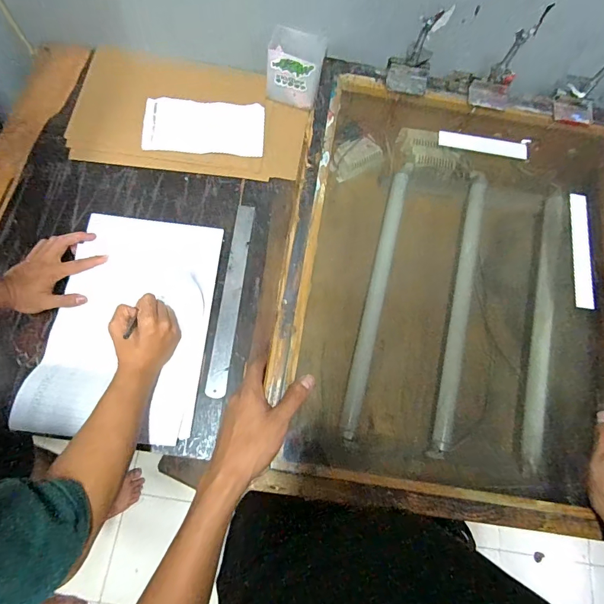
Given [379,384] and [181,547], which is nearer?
[181,547]

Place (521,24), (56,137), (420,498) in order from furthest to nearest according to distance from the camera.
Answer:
1. (56,137)
2. (521,24)
3. (420,498)

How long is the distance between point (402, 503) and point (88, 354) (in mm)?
472

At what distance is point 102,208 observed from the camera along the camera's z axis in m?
0.66

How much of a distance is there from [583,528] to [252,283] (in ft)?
1.73

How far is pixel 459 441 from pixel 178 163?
65.6 centimetres

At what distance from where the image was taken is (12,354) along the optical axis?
581mm

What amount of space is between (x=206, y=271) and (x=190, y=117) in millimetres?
310

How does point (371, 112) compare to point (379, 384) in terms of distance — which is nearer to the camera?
point (379, 384)

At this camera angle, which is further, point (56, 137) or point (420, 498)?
point (56, 137)

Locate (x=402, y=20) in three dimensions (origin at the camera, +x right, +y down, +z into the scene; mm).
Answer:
(155, -439, 623)

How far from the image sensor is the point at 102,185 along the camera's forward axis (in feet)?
2.21

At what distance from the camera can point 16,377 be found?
22.32 inches

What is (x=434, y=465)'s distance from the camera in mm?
554

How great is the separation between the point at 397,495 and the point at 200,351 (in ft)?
1.11

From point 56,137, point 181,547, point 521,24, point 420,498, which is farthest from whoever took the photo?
point 56,137

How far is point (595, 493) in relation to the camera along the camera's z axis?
424mm

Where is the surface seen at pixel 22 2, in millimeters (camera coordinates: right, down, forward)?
(-495, -529, 692)

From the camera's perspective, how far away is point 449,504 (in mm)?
427

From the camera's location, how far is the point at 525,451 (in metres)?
0.54

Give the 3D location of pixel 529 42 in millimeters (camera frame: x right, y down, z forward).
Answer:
(360, -411, 638)

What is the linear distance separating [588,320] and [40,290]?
81.7cm

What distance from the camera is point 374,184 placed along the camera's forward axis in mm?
673
